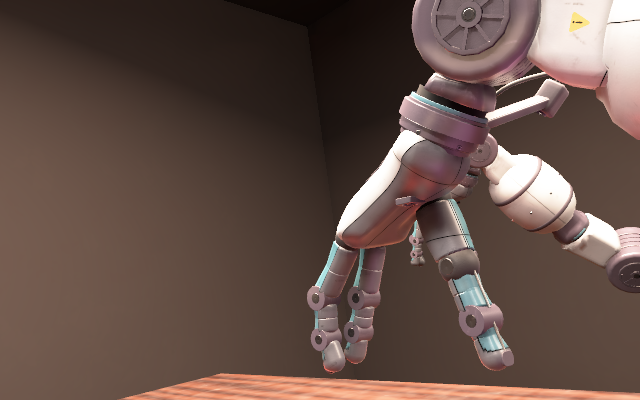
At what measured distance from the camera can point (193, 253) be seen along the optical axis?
108.16 inches

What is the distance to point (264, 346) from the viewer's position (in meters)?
2.93

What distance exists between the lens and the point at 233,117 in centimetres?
309.7

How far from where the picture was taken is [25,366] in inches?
84.06

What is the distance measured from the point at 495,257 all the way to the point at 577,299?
42.1cm

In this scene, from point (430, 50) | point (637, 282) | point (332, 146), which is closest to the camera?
point (430, 50)

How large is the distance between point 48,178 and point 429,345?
81.27 inches

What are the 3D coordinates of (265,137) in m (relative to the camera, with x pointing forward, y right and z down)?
(3.234, -0.323, -0.370)

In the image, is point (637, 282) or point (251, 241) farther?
point (251, 241)

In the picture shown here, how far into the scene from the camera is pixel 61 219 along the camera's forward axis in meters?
2.34

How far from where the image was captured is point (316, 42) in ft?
11.89

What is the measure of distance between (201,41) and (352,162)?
1.13 metres

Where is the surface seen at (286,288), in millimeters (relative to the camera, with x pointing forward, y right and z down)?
(3118, -191, 506)

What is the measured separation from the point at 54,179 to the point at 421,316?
6.444 feet

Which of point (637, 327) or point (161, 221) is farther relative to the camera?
point (161, 221)

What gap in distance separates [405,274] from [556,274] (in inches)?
33.46

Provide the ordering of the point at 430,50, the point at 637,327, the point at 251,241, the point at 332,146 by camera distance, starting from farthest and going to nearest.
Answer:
the point at 332,146, the point at 251,241, the point at 637,327, the point at 430,50

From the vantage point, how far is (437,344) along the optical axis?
2928 millimetres

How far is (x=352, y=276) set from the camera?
3373mm

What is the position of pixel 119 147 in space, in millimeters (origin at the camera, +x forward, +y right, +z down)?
(2586, -950, -249)

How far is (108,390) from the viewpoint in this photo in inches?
91.83

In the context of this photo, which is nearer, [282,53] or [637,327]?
[637,327]

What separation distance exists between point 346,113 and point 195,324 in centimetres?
157.8
